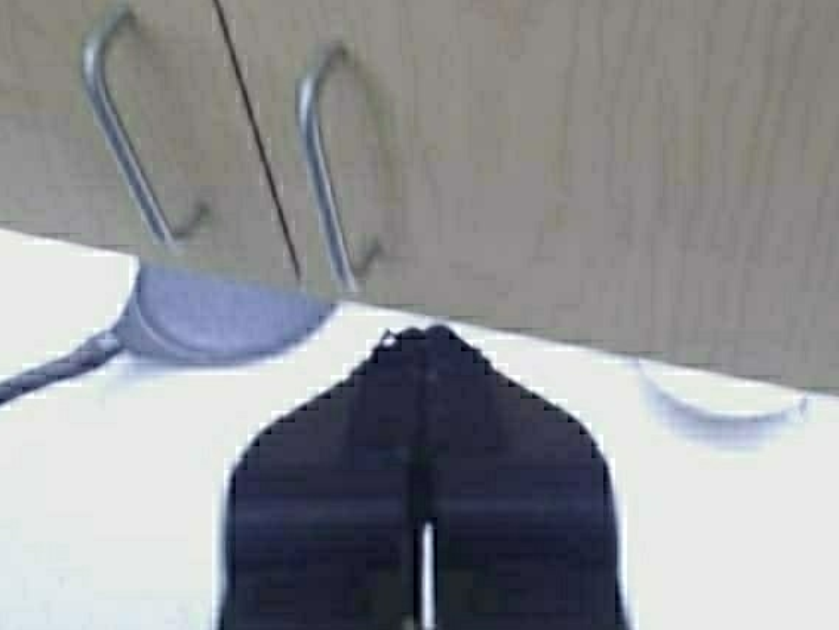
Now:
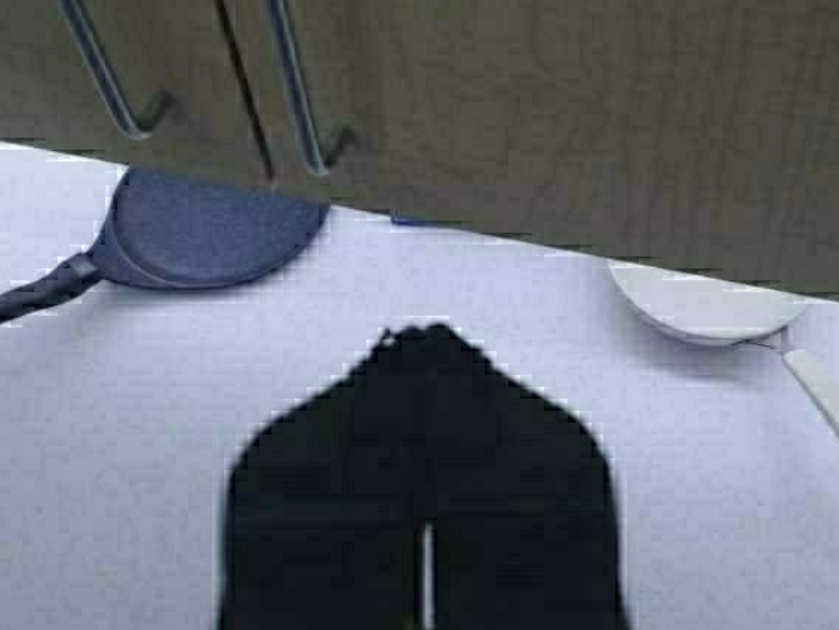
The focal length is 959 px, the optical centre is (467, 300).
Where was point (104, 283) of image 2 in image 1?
[127, 354]
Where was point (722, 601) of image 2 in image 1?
out of view
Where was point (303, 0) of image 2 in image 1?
[339, 133]
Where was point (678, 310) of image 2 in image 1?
[695, 391]
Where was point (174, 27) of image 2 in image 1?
[212, 150]
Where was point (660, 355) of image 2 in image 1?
[677, 436]
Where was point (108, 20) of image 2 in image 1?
[150, 141]
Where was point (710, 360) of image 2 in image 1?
[728, 443]
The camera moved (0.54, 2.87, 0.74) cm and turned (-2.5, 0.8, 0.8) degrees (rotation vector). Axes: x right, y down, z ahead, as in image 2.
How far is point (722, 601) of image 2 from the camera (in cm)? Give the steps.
In image 1: out of view, so can't triangulate
Depth ≈ 61.9 cm
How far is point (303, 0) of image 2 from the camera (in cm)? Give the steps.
In image 1: (339, 133)
Lens distortion: small
With the camera's turn undone = (339, 133) rotated by (2.5, -0.8, -0.8) degrees = (322, 91)
Disparity in y = 91 - 0 = 91 px
Pixels from centre = 91 - 300 = -209 px
Depth = (focal length * move down - pixels from centre * move ahead) / disparity = (959 * 2.87 - (-209) * 0.74) / 91 = (2752.33 - (-154.66)) / 91 = 2906.99 / 91 = 31.9 cm
